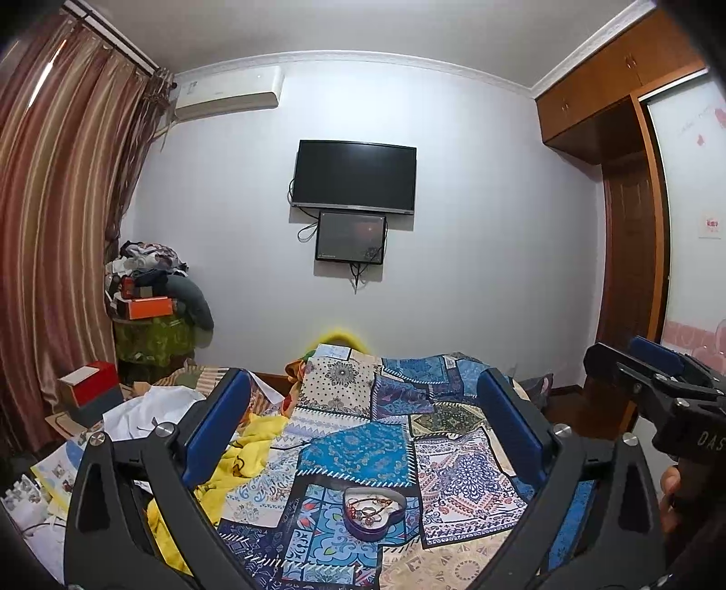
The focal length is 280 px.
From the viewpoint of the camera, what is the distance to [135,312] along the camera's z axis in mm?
1128

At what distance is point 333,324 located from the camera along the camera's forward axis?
5.695 feet

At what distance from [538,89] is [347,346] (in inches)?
99.94

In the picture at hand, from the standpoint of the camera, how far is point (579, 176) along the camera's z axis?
1.69m

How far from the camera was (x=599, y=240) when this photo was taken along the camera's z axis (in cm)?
172.2

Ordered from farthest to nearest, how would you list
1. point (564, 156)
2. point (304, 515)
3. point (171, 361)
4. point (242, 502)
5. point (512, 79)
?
point (564, 156), point (512, 79), point (171, 361), point (242, 502), point (304, 515)

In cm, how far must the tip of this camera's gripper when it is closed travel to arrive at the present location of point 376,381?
80.1

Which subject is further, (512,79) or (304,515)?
(512,79)

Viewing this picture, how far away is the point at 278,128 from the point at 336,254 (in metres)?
0.98

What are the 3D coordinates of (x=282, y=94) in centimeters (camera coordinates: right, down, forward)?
(-58.4, -141.3, 156.3)

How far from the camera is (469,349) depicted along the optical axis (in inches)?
70.42

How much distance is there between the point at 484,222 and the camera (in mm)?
1699

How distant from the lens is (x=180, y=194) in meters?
1.61

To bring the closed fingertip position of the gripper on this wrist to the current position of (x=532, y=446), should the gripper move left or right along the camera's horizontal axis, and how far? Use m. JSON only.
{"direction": "right", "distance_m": 0.050}

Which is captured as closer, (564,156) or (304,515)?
(304,515)

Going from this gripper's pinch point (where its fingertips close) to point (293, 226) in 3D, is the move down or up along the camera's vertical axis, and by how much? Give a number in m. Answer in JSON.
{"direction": "up", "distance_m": 0.445}

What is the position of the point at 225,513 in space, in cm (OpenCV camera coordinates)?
(-23.9, 38.2, 32.2)

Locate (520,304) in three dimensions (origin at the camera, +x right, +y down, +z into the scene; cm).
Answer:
(111.2, 8.3, 176.4)

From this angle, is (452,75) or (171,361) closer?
(171,361)

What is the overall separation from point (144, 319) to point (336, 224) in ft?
4.14

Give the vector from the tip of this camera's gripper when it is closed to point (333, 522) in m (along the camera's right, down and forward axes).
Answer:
(-0.047, 0.316, 0.186)

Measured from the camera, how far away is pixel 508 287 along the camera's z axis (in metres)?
1.75

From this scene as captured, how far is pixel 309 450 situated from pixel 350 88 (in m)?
2.06

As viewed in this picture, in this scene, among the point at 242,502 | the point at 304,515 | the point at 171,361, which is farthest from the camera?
the point at 171,361

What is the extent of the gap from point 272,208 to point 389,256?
0.80 m

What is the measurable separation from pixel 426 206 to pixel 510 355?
3.980 ft

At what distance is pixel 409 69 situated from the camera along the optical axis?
1.57m
